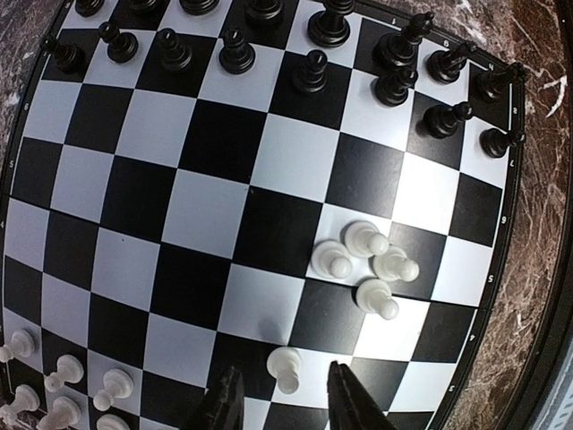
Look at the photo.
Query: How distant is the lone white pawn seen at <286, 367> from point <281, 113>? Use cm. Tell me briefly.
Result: Roughly 10.7 cm.
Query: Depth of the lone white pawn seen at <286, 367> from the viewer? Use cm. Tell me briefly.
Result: Roughly 11.8 cm from the viewpoint.
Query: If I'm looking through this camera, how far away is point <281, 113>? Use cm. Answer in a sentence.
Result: It's 12.5 cm away.
